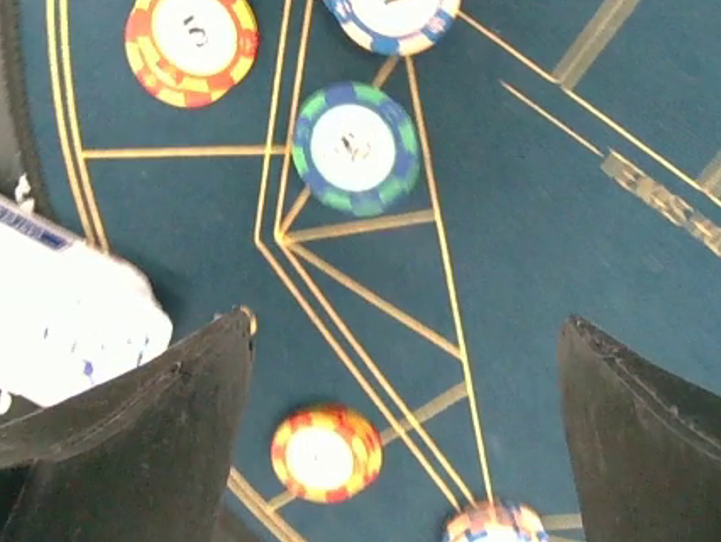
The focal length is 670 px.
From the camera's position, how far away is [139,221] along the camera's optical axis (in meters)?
0.256

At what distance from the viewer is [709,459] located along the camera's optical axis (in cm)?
7.2

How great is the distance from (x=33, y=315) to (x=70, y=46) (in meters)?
0.099

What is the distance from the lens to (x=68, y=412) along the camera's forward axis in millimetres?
93

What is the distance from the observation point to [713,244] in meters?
0.226

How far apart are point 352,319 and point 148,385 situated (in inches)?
6.22

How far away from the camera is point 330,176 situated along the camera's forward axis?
21.7 cm

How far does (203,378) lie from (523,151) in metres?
0.146

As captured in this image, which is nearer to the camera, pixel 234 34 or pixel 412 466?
pixel 234 34

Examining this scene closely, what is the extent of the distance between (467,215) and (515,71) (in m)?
0.052

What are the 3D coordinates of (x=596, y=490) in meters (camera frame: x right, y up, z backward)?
(0.042, -0.039, -0.116)

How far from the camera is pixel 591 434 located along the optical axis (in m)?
0.119

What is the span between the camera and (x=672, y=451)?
82 millimetres

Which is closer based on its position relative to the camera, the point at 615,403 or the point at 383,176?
the point at 615,403

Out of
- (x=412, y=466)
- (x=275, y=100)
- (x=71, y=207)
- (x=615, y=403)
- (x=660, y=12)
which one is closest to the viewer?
(x=615, y=403)

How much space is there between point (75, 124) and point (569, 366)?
0.645 feet

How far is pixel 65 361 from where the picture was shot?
0.262m

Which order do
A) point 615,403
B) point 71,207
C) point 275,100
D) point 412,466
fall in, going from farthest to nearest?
point 412,466 → point 71,207 → point 275,100 → point 615,403

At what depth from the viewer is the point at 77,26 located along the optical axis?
0.231 metres

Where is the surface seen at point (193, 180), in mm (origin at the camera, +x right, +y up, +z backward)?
(-61, 33, -246)

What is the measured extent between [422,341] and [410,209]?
53mm

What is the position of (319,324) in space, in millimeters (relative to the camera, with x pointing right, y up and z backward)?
(-16, -20, -261)

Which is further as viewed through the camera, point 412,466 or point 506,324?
point 412,466
